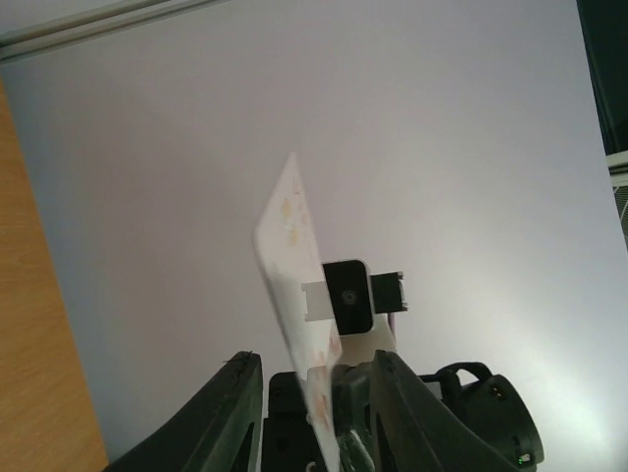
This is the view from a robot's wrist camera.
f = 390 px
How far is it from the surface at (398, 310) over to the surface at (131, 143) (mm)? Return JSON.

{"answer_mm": 582}

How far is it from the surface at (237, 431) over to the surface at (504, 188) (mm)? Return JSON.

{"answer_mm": 685}

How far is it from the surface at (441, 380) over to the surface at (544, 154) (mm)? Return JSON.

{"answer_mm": 600}

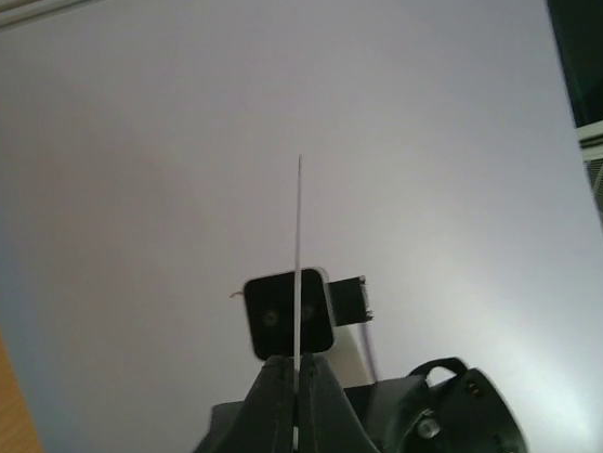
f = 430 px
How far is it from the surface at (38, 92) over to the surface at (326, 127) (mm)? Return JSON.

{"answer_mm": 431}

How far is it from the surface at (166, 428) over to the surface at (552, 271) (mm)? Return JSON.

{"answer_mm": 664}

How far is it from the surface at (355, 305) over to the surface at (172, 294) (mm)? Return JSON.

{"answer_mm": 480}

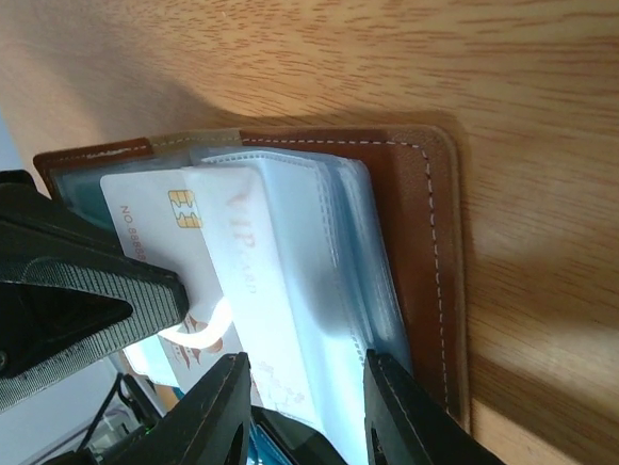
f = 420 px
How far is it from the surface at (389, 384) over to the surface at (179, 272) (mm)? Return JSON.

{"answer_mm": 77}

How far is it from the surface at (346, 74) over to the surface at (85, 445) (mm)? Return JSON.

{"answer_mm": 552}

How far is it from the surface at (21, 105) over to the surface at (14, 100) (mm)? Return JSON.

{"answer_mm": 25}

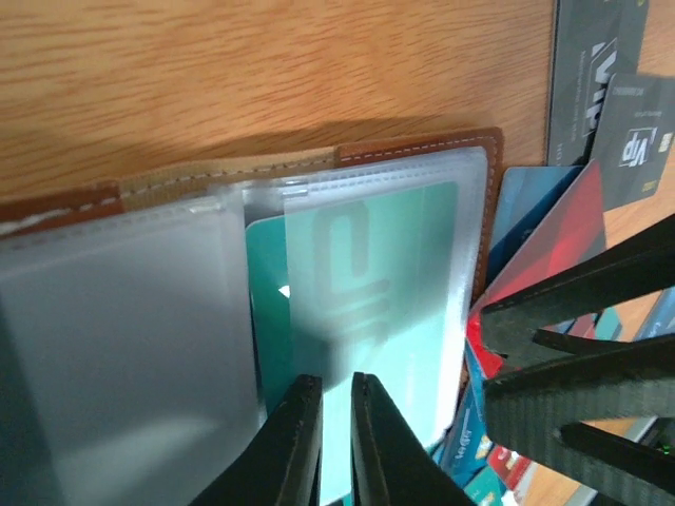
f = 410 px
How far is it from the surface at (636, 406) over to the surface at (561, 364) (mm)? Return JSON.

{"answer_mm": 14}

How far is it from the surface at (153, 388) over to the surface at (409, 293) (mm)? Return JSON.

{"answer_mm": 61}

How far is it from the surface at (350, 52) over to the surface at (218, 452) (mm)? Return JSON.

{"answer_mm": 85}

